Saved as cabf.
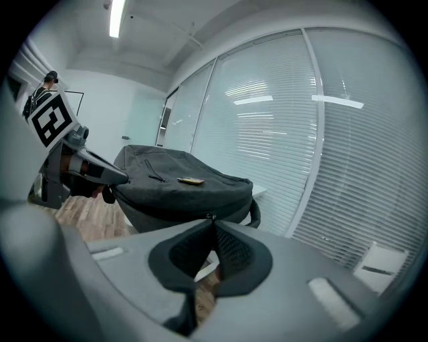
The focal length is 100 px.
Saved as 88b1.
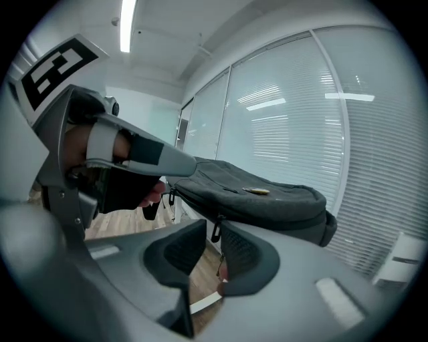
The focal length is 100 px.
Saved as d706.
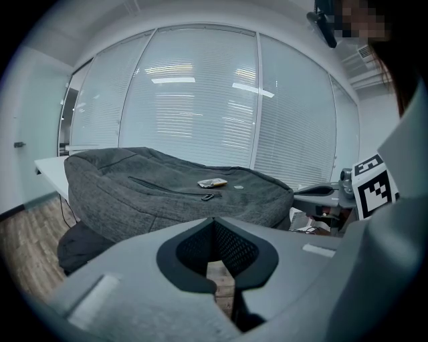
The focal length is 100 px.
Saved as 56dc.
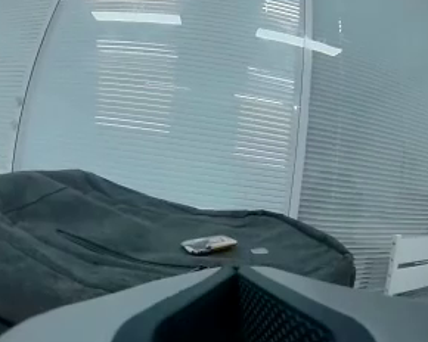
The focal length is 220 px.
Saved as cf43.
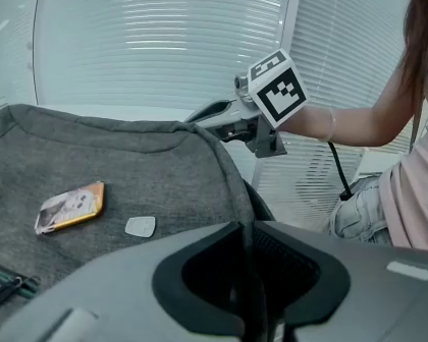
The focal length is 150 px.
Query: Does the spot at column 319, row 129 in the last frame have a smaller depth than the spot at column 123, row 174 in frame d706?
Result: No.
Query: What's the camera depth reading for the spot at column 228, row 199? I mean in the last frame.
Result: 5.2 inches.
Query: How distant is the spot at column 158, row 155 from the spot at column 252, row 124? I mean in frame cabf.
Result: 24.7 inches.
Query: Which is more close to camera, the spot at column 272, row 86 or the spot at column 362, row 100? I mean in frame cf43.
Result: The spot at column 272, row 86.
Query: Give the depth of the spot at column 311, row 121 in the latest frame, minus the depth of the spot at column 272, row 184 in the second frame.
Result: -4.9 inches.
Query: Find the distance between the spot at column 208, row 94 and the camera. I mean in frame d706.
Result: 25.2 inches.
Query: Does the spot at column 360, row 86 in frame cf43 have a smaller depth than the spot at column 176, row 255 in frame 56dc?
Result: No.
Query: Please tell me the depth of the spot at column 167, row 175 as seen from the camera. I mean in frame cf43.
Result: 6.3 inches.
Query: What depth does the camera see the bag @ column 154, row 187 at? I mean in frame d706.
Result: 6.0 inches.
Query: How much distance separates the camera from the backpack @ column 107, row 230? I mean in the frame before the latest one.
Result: 9.2 inches.
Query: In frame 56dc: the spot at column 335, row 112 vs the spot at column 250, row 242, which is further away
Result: The spot at column 335, row 112.
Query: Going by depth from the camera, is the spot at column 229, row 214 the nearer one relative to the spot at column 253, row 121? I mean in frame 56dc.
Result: Yes.
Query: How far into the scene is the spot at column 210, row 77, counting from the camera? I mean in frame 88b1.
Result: 58.0 inches.
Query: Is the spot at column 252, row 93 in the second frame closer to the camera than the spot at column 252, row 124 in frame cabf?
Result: No.
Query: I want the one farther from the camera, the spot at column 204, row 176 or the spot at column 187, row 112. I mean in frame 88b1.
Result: The spot at column 187, row 112.
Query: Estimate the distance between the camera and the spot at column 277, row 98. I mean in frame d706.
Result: 25.6 inches.
